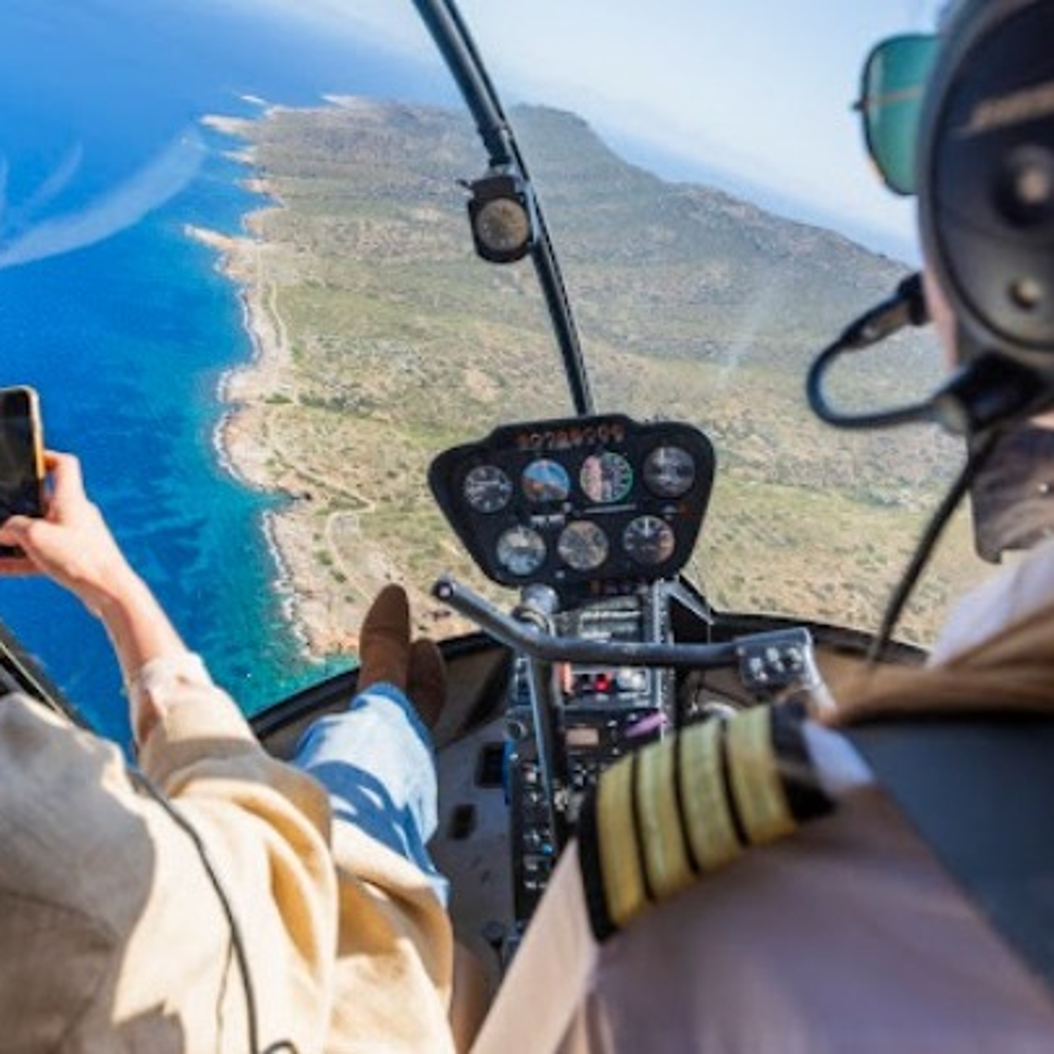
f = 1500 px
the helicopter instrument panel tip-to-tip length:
35 cm
